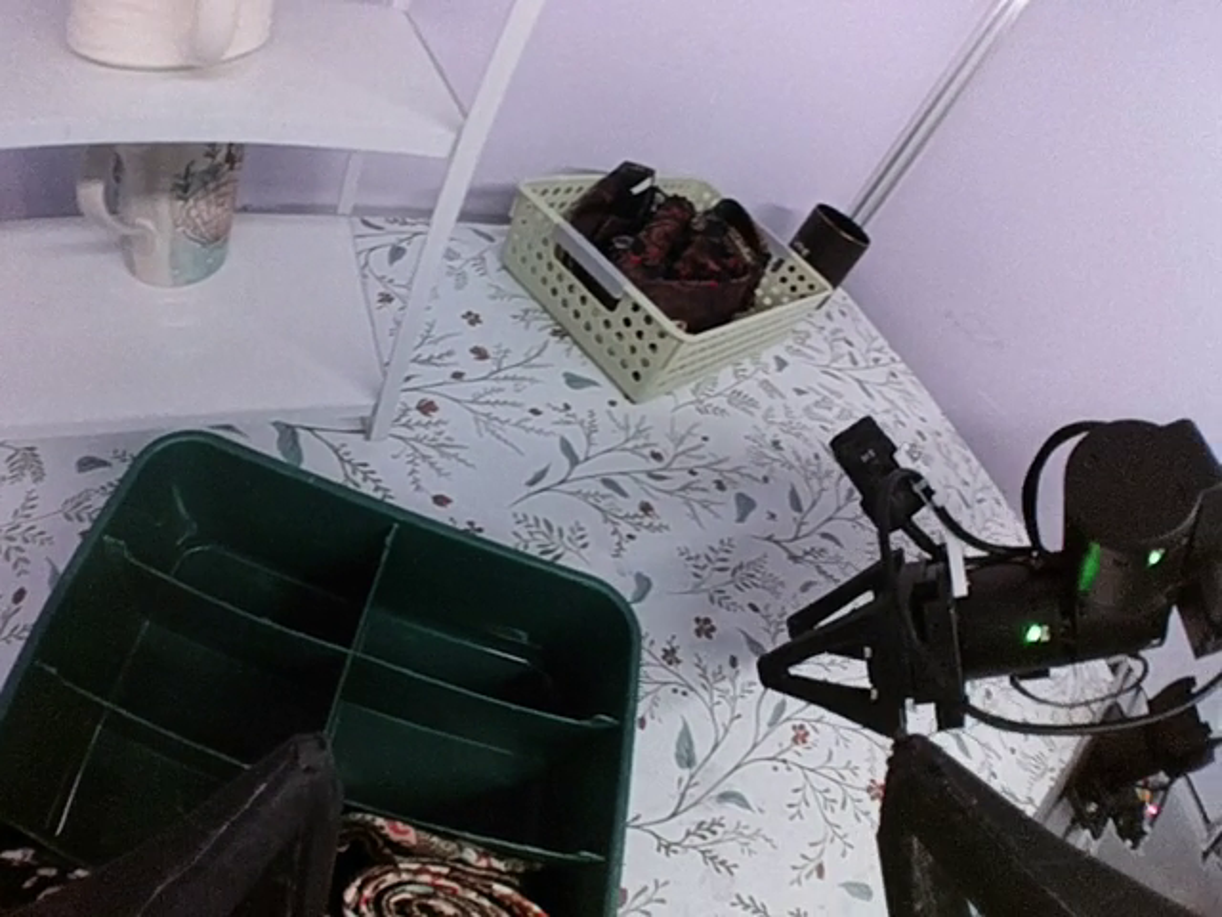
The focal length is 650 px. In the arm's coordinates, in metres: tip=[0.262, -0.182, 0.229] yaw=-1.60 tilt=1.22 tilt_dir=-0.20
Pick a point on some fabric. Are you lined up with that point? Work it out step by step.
Fabric: pixel (396, 870)
Going straight down, the gripper lands at: (428, 857)
Error right in the picture: about -0.010 m
Error up in the picture: about -0.006 m
Picture right, in the arm's axes = (cos(yaw), sin(yaw)) = (cos(-1.60), sin(-1.60)) = (-0.029, -1.000)
Picture up, in the arm's axes = (-sin(yaw), cos(yaw)) = (1.000, -0.029)
Move = error right * picture right + error up * picture up = -0.010 * (-0.029, -1.000) + (-0.006) * (1.000, -0.029) = (-0.006, 0.010) m
Target = tip + move = (0.262, -0.182) + (-0.006, 0.010) = (0.256, -0.172) m
Distance to move = sqrt((-0.006)^2 + 0.010^2) = 0.012 m
Lined up (within 0.02 m)? 0.012 < 0.02, so yes
